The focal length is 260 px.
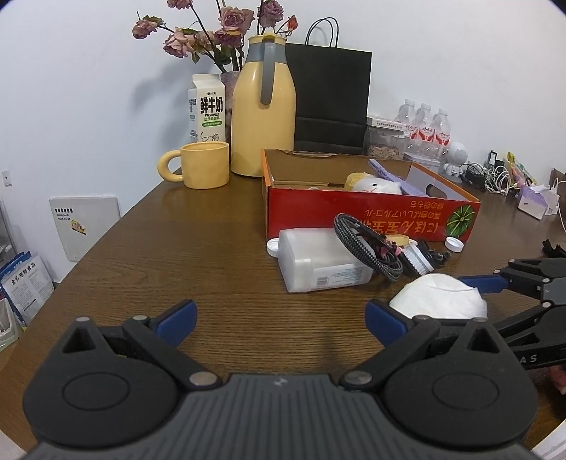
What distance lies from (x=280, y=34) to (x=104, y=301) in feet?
1.853

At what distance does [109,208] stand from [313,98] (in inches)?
32.06

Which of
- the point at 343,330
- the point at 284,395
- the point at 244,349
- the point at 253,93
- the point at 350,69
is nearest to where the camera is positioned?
the point at 284,395

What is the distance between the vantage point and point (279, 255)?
0.896 ft

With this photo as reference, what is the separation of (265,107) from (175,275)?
1.215ft

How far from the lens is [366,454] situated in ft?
0.112

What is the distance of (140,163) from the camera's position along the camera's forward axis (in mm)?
782

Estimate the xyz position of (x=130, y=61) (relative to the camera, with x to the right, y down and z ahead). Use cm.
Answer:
(-48.5, -56.3, 60.9)

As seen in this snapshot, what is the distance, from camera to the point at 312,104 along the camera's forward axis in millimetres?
601

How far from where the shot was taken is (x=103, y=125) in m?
0.706

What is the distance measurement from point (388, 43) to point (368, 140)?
0.336 meters

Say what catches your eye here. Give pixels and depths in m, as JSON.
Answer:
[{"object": "yellow mug", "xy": [203, 165], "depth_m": 0.453}, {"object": "milk carton", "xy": [207, 108], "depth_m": 0.546}, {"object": "yellow jug", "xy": [264, 106], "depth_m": 0.467}]

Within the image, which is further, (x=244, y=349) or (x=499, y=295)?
(x=499, y=295)

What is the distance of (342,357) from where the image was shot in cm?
18.2

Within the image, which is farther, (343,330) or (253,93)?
(253,93)

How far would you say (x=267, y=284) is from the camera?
0.254 meters

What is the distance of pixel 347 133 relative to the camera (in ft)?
2.046

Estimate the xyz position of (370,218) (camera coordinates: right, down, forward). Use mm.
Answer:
(110, -21, 310)
